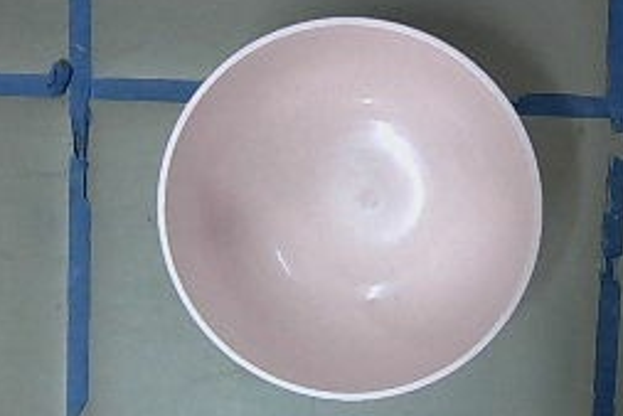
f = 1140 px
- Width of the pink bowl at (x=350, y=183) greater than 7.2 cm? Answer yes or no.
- yes
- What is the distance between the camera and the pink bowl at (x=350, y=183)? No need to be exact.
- 50 cm
